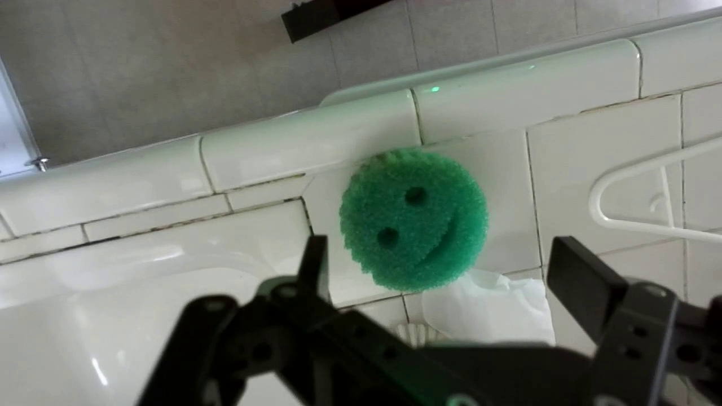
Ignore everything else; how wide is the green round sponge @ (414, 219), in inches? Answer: It measures about 3.8 inches.
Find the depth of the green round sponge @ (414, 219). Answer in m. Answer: 0.270 meters from the camera.
